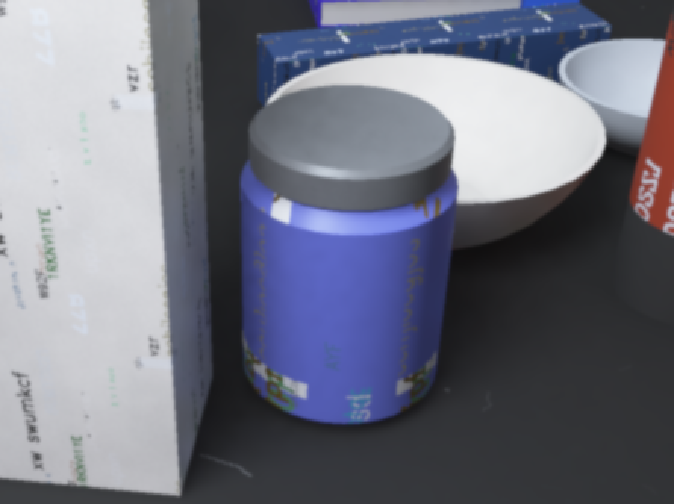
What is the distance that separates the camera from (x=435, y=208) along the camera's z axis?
1.127 ft

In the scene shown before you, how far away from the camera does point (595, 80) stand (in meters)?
0.60

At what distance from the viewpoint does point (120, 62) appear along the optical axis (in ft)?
0.87

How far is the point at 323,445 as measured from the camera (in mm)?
372

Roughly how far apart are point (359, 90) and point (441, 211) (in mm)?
59

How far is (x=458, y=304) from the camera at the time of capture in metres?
0.45

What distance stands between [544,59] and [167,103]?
1.221ft

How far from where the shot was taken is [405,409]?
1.251 ft

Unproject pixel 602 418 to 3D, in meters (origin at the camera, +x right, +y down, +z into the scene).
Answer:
(0.096, 0.061, 0.391)

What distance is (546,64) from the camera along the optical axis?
61.7cm

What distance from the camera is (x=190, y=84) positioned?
317 mm

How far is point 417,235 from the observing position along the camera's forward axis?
340mm

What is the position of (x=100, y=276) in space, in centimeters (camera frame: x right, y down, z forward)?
(-6.8, 0.7, 30.0)

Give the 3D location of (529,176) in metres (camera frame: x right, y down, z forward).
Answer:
(0.091, -0.036, 0.518)
